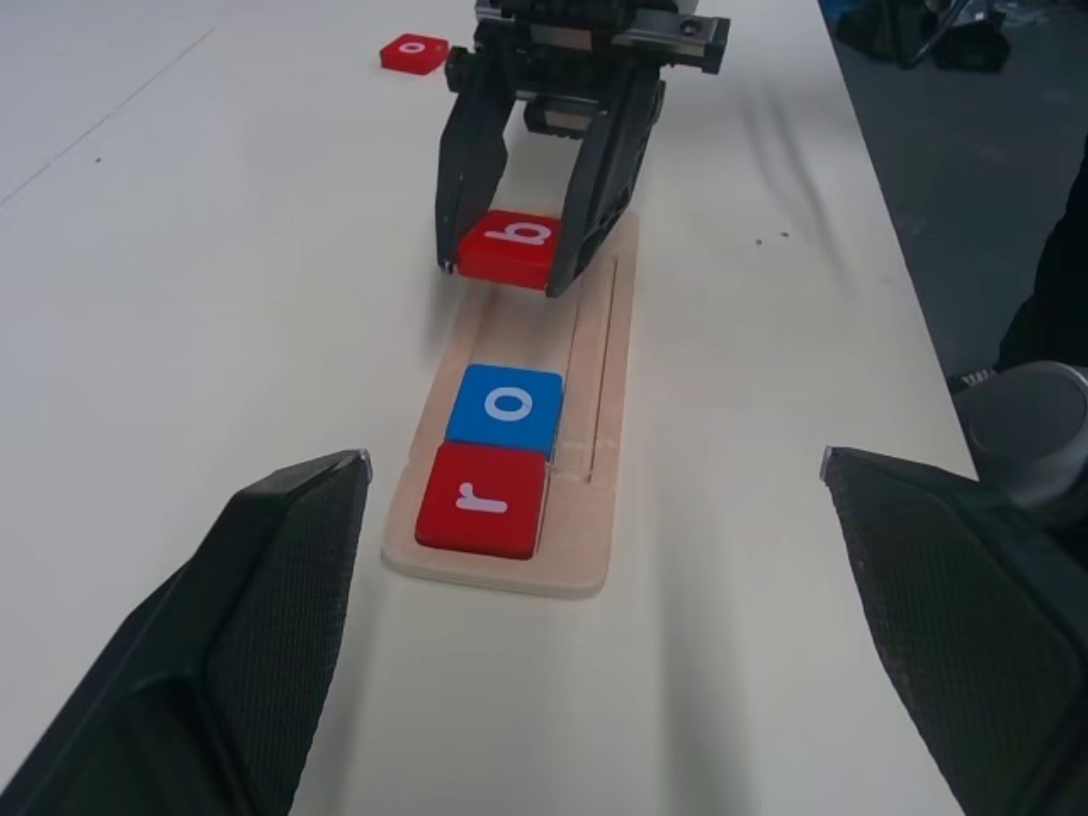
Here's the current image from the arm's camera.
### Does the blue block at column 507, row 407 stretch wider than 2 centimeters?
Yes.

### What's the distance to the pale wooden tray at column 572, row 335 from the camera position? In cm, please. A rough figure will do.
23 centimeters.

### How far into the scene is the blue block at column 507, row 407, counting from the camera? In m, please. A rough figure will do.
0.20 meters.

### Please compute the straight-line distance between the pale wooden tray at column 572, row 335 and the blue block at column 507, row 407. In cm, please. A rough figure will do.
4 centimeters.

